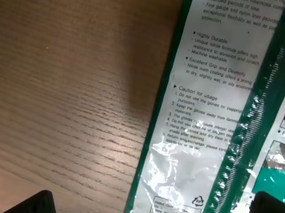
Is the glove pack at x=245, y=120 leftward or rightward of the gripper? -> right
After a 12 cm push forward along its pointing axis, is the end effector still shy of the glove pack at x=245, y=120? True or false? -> false
